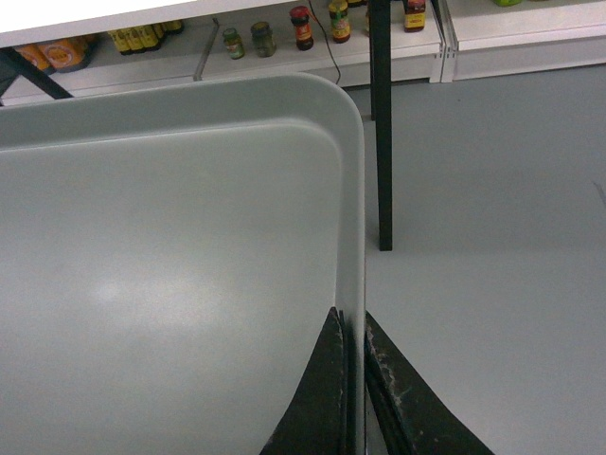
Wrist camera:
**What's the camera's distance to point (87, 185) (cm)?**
14 cm

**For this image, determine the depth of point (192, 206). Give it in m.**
0.12 m

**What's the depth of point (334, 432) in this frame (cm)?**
6 cm

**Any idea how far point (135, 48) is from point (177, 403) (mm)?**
1835 mm

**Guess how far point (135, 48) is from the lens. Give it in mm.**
1585 mm

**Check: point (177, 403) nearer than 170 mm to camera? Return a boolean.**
True

